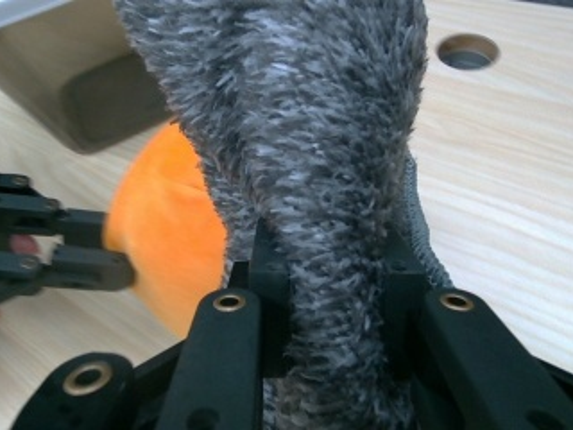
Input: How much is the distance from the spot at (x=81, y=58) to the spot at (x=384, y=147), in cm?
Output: 25.6 centimeters
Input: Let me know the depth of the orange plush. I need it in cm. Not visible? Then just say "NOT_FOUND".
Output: 16.9 centimeters
